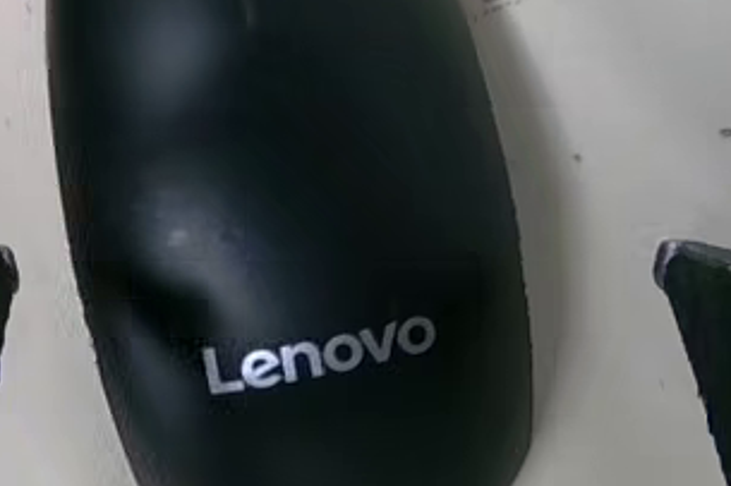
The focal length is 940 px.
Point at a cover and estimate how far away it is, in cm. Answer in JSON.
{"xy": [286, 187], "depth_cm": 11.7}
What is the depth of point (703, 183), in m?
0.139
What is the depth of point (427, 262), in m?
0.114
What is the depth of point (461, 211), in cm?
11.8
